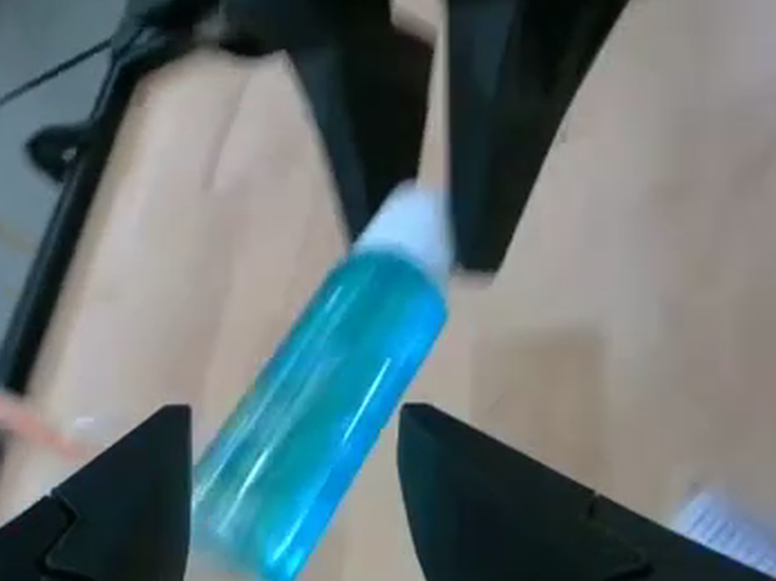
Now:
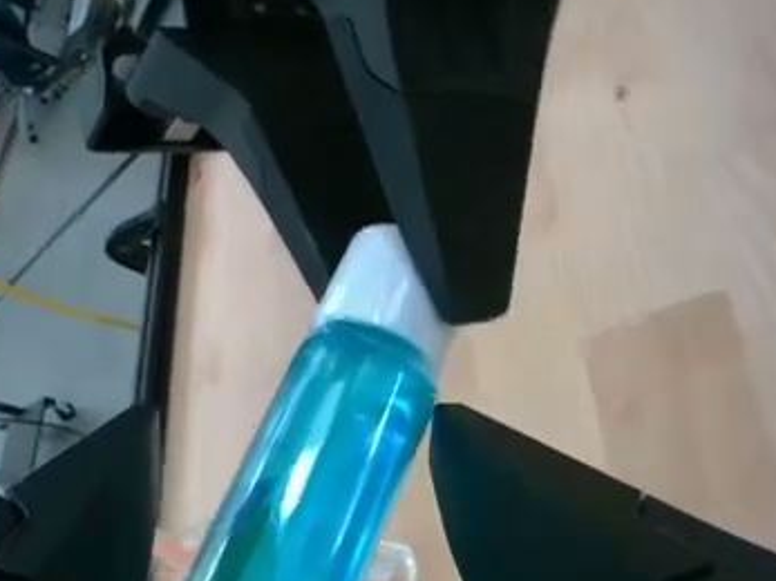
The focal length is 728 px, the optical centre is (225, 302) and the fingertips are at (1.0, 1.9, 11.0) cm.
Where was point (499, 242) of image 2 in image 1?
[506, 224]
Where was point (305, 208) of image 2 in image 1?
[360, 151]
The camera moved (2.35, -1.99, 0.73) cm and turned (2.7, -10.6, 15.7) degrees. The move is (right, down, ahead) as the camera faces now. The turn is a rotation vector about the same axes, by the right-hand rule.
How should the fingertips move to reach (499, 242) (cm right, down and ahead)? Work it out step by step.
Same point in image 1: (506, 224)
Lens distortion: small
Corrected for the turn = (506, 224) rotated by (-2.7, 10.6, -15.7) degrees = (639, 154)
Parallax in x = 639 - 499 = 140 px
Pixels from centre = 639 - 225 = 414 px
Depth = (focal length * move right - pixels from centre * move ahead) / parallax = (728 * 2.35 - 414 * 0.73) / 140 = (1710.8 - 302.22) / 140 = 1408.58 / 140 = 10.1 cm
Right of the camera = (x - centre x) * depth / focal length = (499 - 225) * 10.1 / 728 = 3.8 cm
Down from the camera = (y - centre y) * depth / focal length = (242 - 302) * 10.1 / 728 = -0.8 cm
Offset = (right, down, depth) - fingertips = (3.8, -0.8, 10.1) - (1.0, 1.9, 11.0) = (2.8, -2.7, -0.9) cm
Between the fingers? no
